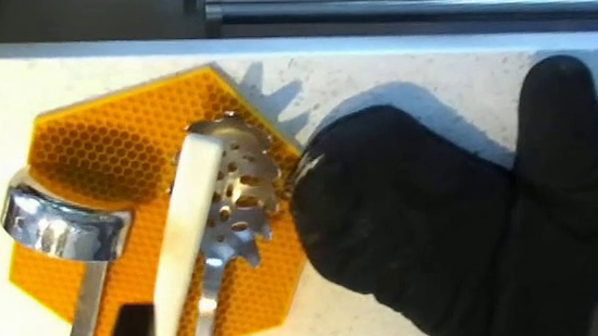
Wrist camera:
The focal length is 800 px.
- true distance point <1, 16> to point <373, 51>: 0.307 metres
- point <256, 134> z distance from camera: 0.408 metres
- camera proximity point <577, 150> vs point <1, 16>: point <577, 150>
- point <397, 273> depth from viewpoint: 0.440 metres
